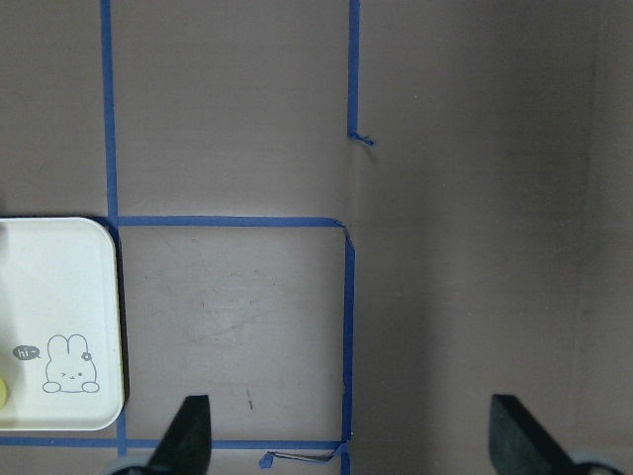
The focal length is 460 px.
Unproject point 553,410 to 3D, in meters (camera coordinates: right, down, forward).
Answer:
(0.249, 0.182, 0.487)

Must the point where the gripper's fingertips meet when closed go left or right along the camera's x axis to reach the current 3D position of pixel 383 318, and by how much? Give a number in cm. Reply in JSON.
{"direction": "right", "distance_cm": 5.4}

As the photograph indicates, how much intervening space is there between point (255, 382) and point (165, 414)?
10.3 centimetres

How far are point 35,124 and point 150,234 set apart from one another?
6.11 inches

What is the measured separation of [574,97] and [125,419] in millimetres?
566

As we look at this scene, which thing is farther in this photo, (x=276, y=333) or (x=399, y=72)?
(x=276, y=333)

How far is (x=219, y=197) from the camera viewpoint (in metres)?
0.461

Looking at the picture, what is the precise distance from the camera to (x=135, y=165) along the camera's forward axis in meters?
0.458

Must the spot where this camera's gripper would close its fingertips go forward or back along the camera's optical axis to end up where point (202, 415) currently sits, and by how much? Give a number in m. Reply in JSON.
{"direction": "back", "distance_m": 0.026}

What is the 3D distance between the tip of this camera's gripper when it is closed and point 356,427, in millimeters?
359

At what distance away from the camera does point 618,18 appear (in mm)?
442

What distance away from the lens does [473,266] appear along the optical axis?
1.538 feet

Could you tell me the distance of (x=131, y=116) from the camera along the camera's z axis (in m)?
0.452

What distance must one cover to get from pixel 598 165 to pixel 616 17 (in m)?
0.143

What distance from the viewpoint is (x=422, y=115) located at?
1.481 feet

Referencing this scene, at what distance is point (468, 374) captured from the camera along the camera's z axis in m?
0.482

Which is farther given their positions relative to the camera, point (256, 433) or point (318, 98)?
point (256, 433)

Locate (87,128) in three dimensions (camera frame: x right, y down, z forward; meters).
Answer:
(-0.229, -0.110, 0.453)

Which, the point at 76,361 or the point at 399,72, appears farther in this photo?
the point at 76,361

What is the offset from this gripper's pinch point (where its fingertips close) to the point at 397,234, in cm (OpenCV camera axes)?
(6.7, -6.3, 30.5)

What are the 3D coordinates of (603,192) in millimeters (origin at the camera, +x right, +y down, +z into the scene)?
(286, -47, 461)

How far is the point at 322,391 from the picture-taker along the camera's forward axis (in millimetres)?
484

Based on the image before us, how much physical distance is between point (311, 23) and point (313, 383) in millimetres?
362

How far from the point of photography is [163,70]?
0.447 metres

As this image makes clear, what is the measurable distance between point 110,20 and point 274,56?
0.530ft
